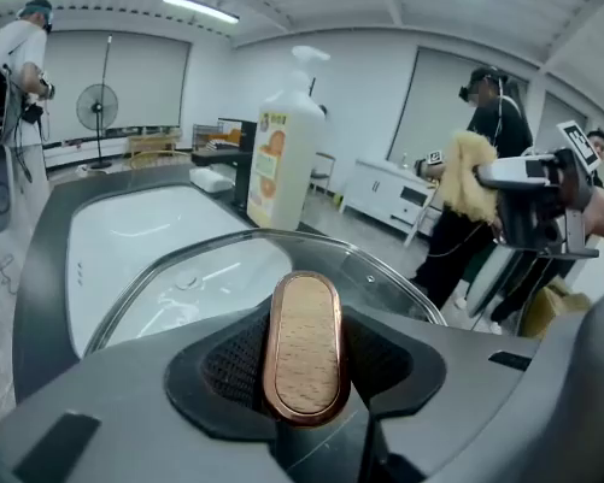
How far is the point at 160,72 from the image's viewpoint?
2.25m

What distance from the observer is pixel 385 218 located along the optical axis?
2.26m

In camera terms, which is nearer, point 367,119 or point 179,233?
point 179,233

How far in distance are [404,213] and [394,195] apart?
0.850ft

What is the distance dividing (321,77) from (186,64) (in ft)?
10.16

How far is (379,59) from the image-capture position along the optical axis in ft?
5.79

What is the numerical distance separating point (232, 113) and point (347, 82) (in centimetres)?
282.0

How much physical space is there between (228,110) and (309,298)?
4996 mm

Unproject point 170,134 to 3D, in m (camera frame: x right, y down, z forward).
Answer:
(-2.932, -2.279, 3.083)

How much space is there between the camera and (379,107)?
6.869 ft

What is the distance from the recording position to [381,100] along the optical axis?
79.92 inches

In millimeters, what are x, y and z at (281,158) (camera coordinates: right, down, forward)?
(-30, -119, 243)

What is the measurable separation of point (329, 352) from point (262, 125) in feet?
0.98

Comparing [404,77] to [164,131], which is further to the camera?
[164,131]

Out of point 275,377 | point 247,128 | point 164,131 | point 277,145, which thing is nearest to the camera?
point 275,377

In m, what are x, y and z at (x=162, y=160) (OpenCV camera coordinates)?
(-2.625, -1.429, 2.699)

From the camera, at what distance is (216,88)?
317.7cm

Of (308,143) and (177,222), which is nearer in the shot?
(308,143)

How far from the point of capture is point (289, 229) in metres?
0.34

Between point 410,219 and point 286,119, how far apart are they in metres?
2.32

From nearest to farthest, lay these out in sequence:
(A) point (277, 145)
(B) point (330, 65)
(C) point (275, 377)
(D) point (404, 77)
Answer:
(C) point (275, 377)
(A) point (277, 145)
(D) point (404, 77)
(B) point (330, 65)

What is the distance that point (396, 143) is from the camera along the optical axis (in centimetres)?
221.2

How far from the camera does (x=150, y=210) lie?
33.3 cm
